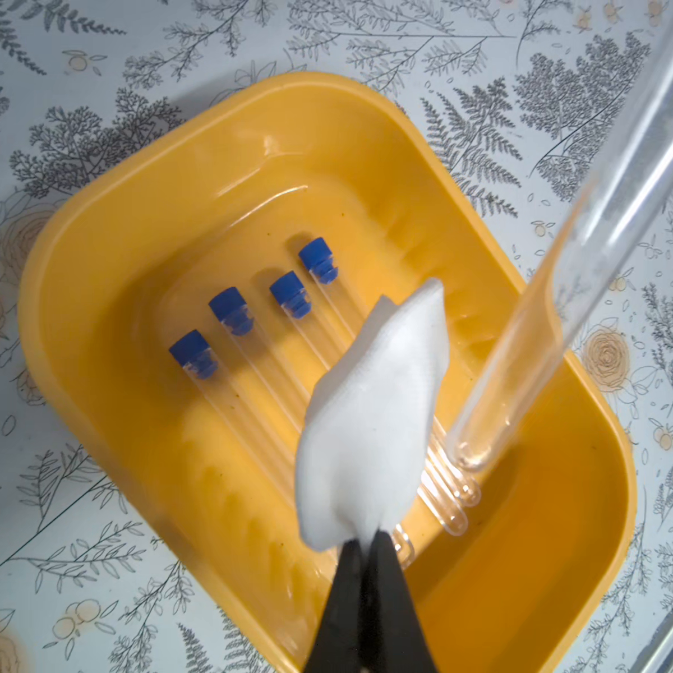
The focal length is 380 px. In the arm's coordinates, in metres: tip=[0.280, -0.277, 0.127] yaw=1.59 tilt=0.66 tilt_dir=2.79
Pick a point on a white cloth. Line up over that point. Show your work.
White cloth: at (362, 450)
Going straight down, the gripper lands at: (306, 467)
Error right in the image ~ -0.003 m
Error up in the image ~ 0.024 m
Image right, in the arm's axes = (cos(yaw), sin(yaw)) = (cos(1.59), sin(1.59)) = (-0.019, 1.000)
Image up, in the arm's axes = (-sin(yaw), cos(yaw)) = (-1.000, -0.019)
Move = error right * image right + error up * image up = -0.003 * (-0.019, 1.000) + 0.024 * (-1.000, -0.019) = (-0.024, -0.003) m
New position = tip + move = (0.280, -0.277) + (-0.024, -0.003) = (0.256, -0.280) m
Distance to move = sqrt((-0.024)**2 + (-0.003)**2) = 0.024 m
Lined up already (within 0.02 m)? 0.024 >= 0.02, so no
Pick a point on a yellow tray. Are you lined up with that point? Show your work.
Yellow tray: at (306, 160)
Going straight down, the gripper lands at: (306, 467)
Error right in the image ~ -0.005 m
Error up in the image ~ 0.145 m
Image right, in the arm's axes = (cos(yaw), sin(yaw)) = (cos(1.59), sin(1.59)) = (-0.019, 1.000)
Image up, in the arm's axes = (-sin(yaw), cos(yaw)) = (-1.000, -0.019)
Move = error right * image right + error up * image up = -0.005 * (-0.019, 1.000) + 0.145 * (-1.000, -0.019) = (-0.145, -0.008) m
New position = tip + move = (0.280, -0.277) + (-0.145, -0.008) = (0.135, -0.285) m
Distance to move = sqrt((-0.145)**2 + (-0.008)**2) = 0.145 m
Lined up (within 0.02 m)? 0.145 >= 0.02, so no
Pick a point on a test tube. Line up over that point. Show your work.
Test tube: at (317, 258)
Going straight down, the gripper lands at: (306, 467)
Error right in the image ~ 0.002 m
Error up in the image ~ 0.100 m
Image right, in the arm's axes = (cos(yaw), sin(yaw)) = (cos(1.59), sin(1.59)) = (-0.019, 1.000)
Image up, in the arm's axes = (-sin(yaw), cos(yaw)) = (-1.000, -0.019)
Move = error right * image right + error up * image up = 0.002 * (-0.019, 1.000) + 0.100 * (-1.000, -0.019) = (-0.100, 0.000) m
New position = tip + move = (0.280, -0.277) + (-0.100, 0.000) = (0.180, -0.277) m
Distance to move = sqrt((-0.100)**2 + 0.000**2) = 0.100 m
Lined up already (within 0.02 m)? 0.100 >= 0.02, so no
